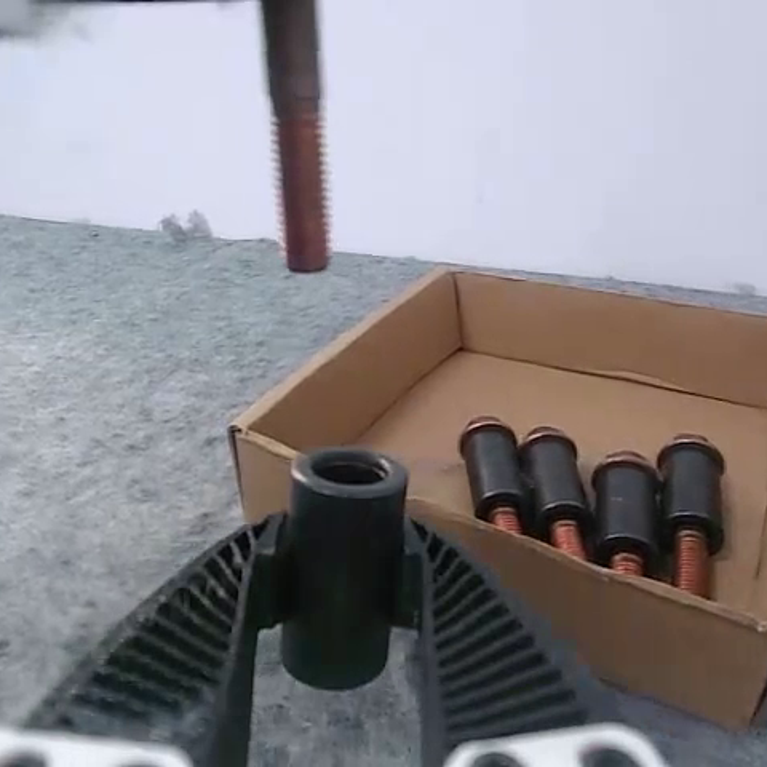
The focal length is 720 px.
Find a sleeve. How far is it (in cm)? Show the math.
Position in the image: (345, 512)
Endpoints: (335, 689), (345, 448)
Size in pixels = √((345 − 335)² + (689 − 448)²) = 241 px
Real size ≈ 4.0 cm
Distance = focal length × real size / size in pixels = 720 × 4.0 / 241 = 12.0 cm
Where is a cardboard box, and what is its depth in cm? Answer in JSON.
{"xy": [612, 342], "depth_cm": 30.4}
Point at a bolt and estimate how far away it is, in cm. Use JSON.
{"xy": [298, 144], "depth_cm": 11.6}
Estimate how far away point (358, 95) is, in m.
0.42
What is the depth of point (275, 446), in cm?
21.2
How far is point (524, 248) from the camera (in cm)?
42.8
